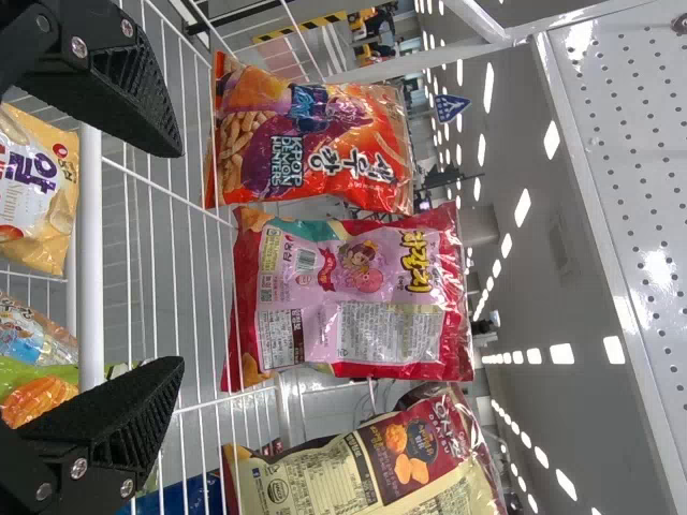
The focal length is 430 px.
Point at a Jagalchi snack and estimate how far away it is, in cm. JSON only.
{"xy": [354, 295], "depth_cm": 39.4}
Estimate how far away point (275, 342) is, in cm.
38.6
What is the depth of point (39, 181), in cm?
45.1
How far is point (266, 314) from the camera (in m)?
0.38
